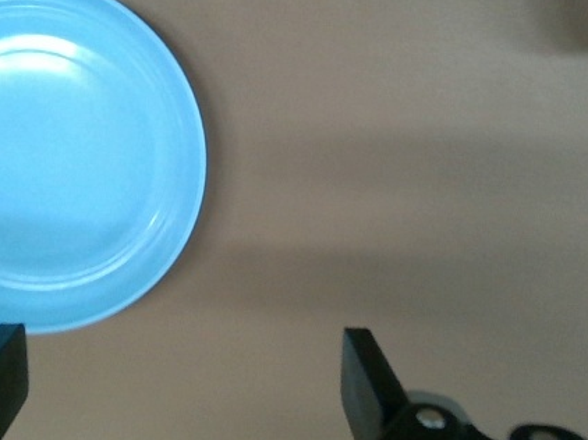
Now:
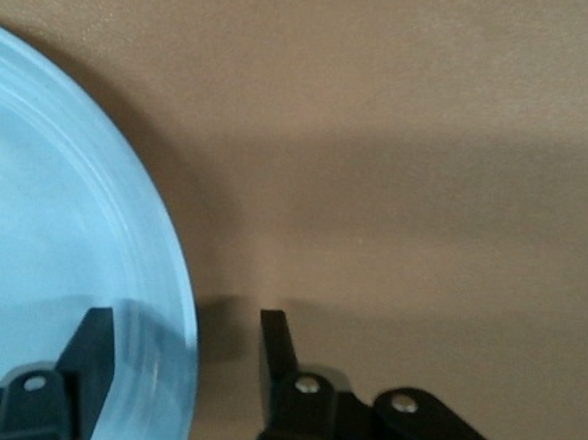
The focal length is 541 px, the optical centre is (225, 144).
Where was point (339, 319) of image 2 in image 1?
[278, 156]
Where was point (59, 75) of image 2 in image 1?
[138, 22]
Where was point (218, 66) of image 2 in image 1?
[216, 19]
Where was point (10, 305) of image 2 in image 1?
[105, 145]
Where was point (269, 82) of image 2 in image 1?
[243, 29]
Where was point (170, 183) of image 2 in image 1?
[190, 82]
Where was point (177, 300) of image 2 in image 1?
[195, 137]
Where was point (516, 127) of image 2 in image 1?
[373, 55]
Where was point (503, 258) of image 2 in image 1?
[366, 125]
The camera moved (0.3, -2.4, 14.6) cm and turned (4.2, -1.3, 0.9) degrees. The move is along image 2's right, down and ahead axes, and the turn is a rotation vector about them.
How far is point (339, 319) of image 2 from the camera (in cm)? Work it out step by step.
Match in image 1: (278, 156)
Lens distortion: small
Corrected for the turn = (278, 156) rotated by (-4.2, 1.3, -0.9) degrees = (291, 195)
Parallax in y = 195 - 319 = -124 px
Pixels from centre = 195 - 144 = 51 px
Depth = (focal length * move down - pixels from centre * move ahead) / parallax = (541 * (-2.4) - 51 * 14.6) / (-124) = (-1298.4 - 744.6) / (-124) = -2043 / (-124) = 16.5 cm
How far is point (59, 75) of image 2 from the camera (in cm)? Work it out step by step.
Match in image 1: (138, 22)
Lens distortion: small
Corrected for the turn = (138, 22) rotated by (-4.2, 1.3, -0.9) degrees = (150, 65)
Parallax in x = 150 - 59 = 91 px
Pixels from centre = 150 - 225 = -75 px
Depth = (focal length * move right - pixels from centre * move ahead) / parallax = (541 * 0.3 - (-75) * 14.6) / 91 = (162.3 - (-1095)) / 91 = 1257.3 / 91 = 13.8 cm
